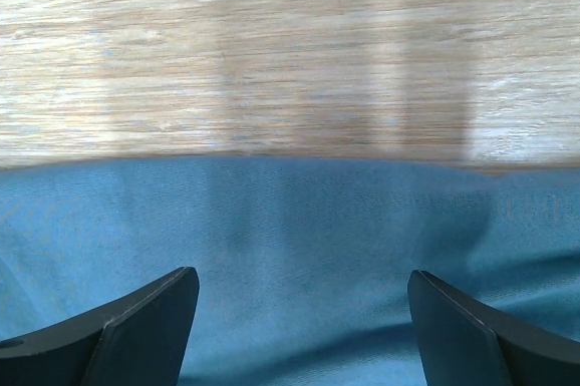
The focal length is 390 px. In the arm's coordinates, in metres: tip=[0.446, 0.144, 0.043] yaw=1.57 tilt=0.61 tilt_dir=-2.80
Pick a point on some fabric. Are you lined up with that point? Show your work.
Fabric: pixel (302, 377)
Spot straight below the gripper: (313, 256)
Error right in the picture ≈ -0.005 m
Error up in the picture ≈ -0.063 m
Picture right, in the arm's axes = (cos(yaw), sin(yaw)) = (cos(1.57), sin(1.57)) = (0.001, 1.000)
Picture up, in the arm's axes = (-sin(yaw), cos(yaw)) = (-1.000, 0.001)
Move = error right × picture right + error up × picture up = -0.005 × (0.001, 1.000) + (-0.063) × (-1.000, 0.001) = (0.063, -0.005) m
New position = tip + move = (0.446, 0.144) + (0.063, -0.005) = (0.509, 0.139) m
Distance to move = √(0.063² + (-0.005)²) = 0.063 m
Lined up (within 0.02 m)? 0.063 ≥ 0.02, so no
